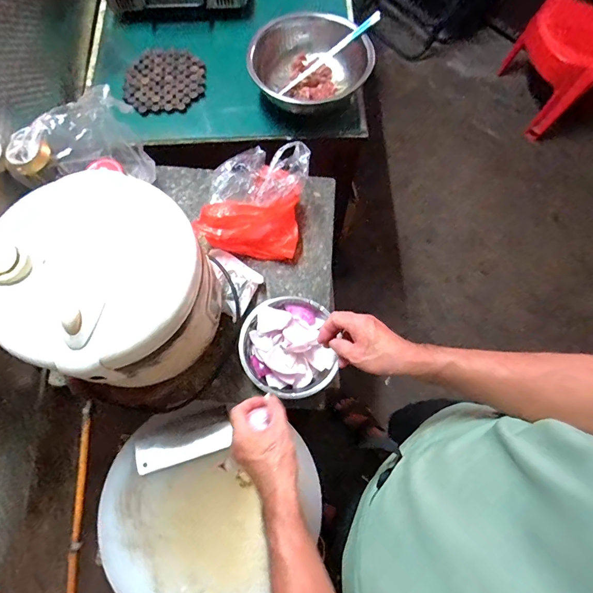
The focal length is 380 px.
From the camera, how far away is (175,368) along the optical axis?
1.840 ft

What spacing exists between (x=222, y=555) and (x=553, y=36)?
7.463ft

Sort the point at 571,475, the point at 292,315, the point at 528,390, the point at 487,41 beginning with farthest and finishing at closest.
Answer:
1. the point at 487,41
2. the point at 292,315
3. the point at 528,390
4. the point at 571,475

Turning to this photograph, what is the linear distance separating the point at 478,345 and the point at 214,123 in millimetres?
1304

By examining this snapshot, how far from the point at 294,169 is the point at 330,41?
33.1 cm

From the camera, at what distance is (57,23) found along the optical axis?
0.810 metres

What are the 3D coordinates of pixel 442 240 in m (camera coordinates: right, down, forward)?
(0.631, -0.240, 1.683)

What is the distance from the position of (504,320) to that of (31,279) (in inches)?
63.08

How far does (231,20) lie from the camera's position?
89.6 centimetres

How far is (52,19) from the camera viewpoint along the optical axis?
786mm

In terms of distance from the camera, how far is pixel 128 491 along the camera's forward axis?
0.629 m

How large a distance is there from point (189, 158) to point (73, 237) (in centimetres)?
46.6

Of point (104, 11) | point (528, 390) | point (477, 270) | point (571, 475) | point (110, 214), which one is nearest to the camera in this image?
point (571, 475)

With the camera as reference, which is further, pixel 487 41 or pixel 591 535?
pixel 487 41

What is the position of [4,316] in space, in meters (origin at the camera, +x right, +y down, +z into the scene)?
(-0.328, 0.023, 0.419)

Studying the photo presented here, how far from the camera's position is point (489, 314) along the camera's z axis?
5.090 ft

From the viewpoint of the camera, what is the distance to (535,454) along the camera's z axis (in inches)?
11.88

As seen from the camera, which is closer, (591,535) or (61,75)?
(591,535)

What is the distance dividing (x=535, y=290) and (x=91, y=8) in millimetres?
1772

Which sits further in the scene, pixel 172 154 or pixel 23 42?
pixel 172 154

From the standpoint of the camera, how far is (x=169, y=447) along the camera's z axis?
2.207ft

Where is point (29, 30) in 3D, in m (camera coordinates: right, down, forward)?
(-0.468, -0.465, 0.676)

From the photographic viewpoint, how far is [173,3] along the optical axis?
895 millimetres
